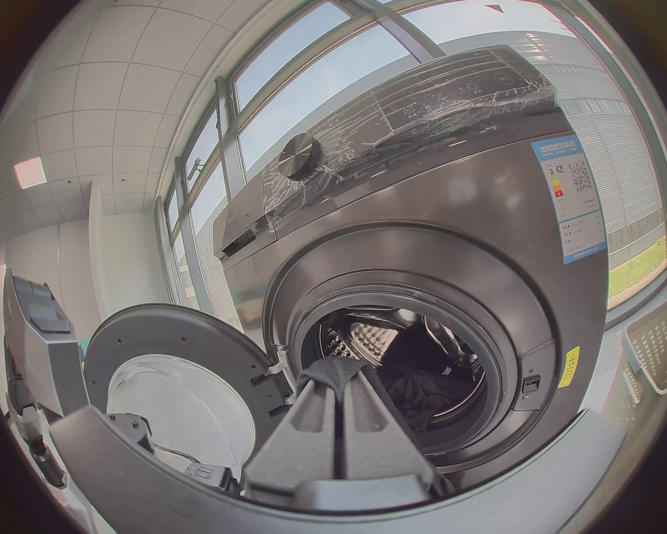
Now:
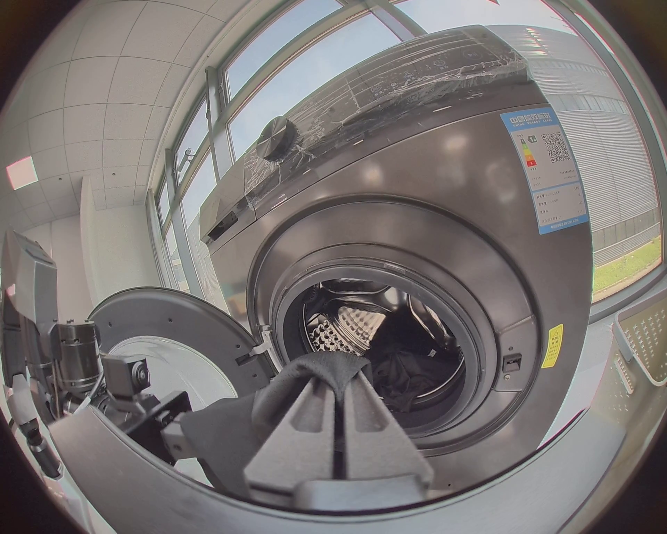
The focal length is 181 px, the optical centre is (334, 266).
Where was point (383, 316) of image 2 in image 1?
[395, 332]
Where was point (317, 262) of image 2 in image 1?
[340, 287]
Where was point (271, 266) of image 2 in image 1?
[291, 287]
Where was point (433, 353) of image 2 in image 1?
[448, 370]
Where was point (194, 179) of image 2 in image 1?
[203, 188]
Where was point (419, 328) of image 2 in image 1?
[434, 344]
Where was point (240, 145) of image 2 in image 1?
[249, 156]
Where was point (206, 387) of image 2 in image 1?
[219, 407]
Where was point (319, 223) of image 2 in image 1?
[344, 246]
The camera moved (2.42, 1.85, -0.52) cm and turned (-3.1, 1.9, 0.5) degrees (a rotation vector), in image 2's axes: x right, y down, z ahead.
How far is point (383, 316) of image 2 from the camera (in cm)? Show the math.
Match in image 1: (395, 332)
Lens distortion: small
Without the rotation = (395, 332) rotated by (3.1, -1.9, -0.5) degrees = (388, 320)
Disparity in x = 388 - 383 = 5 px, too small to triangulate
Depth by eye ≈ 51.9 cm
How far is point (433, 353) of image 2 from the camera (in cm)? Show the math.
Match in image 1: (448, 370)
Lens distortion: too large to triangulate
Depth by eye ≈ 37.7 cm
